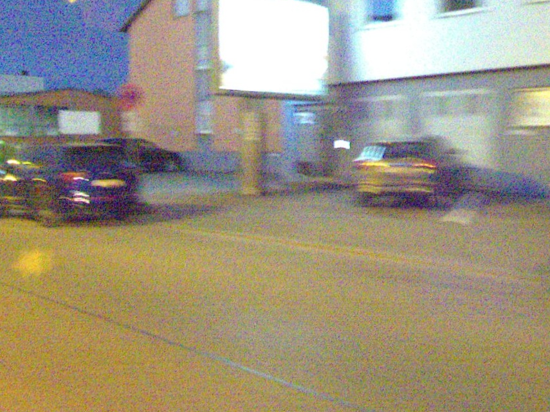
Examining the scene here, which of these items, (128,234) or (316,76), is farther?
(316,76)

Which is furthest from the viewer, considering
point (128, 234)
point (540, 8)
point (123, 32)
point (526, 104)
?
point (123, 32)

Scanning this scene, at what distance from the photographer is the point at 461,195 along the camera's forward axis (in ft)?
48.3

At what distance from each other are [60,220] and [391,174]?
6.55m

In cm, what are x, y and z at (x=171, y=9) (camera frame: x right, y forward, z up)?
(-531, 3323, 983)

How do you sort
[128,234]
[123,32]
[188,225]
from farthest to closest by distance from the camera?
[123,32] → [188,225] → [128,234]

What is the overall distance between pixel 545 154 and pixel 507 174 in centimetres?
114

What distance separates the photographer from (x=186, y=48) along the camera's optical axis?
32361 millimetres

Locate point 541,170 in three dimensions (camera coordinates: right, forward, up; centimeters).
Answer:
(642, 1479, 79)

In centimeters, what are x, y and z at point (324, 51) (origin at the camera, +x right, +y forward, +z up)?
(144, 1835, 438)

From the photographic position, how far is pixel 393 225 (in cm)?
1108

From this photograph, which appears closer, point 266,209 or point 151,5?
point 266,209

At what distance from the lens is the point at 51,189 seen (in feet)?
42.5

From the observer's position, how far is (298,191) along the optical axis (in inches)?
684

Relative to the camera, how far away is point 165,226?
12775 mm

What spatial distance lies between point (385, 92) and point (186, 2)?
17.5 meters

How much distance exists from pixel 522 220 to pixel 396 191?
302 centimetres

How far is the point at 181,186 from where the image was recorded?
21241mm

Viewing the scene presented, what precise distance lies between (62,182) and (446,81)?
9.74 meters

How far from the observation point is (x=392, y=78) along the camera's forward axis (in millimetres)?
17975

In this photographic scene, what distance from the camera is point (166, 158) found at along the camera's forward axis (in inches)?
1251

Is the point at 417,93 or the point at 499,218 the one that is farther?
the point at 417,93

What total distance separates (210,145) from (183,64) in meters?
4.53
